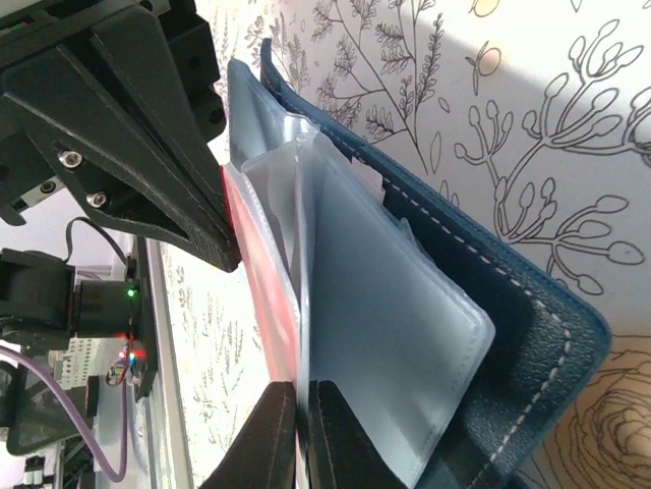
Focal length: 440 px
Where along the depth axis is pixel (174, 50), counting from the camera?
0.168 meters.
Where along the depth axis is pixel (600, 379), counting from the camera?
0.084 meters.
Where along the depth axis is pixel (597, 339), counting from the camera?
0.065 meters.
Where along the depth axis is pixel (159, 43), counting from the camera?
0.129 meters.
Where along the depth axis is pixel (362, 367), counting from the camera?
0.099 meters.
